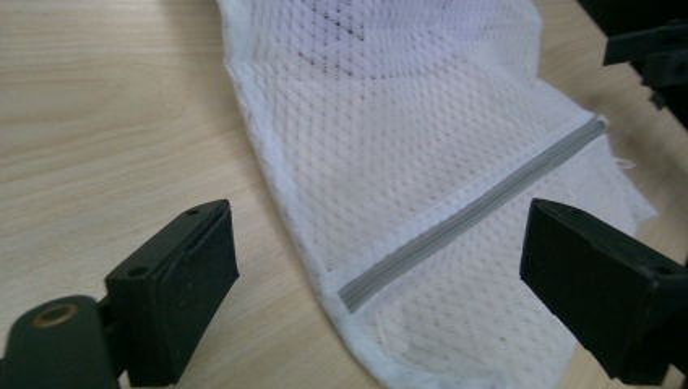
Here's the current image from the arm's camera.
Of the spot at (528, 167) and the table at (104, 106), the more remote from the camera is the spot at (528, 167).
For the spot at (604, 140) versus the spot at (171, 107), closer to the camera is the spot at (171, 107).
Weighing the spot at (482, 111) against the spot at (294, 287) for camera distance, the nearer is the spot at (294, 287).
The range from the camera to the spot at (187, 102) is 0.154 m.
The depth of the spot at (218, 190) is 0.144 m.
